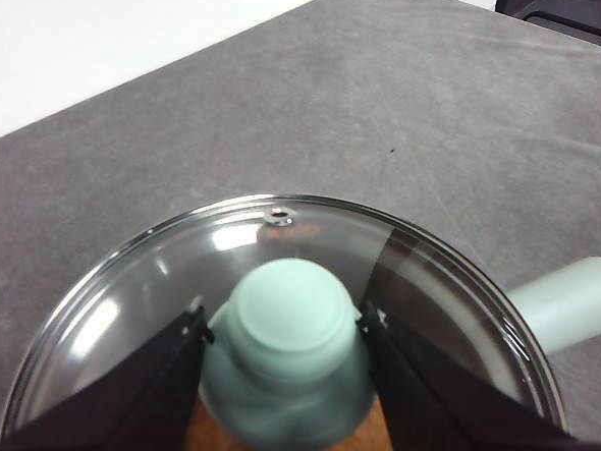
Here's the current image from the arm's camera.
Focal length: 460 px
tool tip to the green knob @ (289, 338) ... 0.018 m
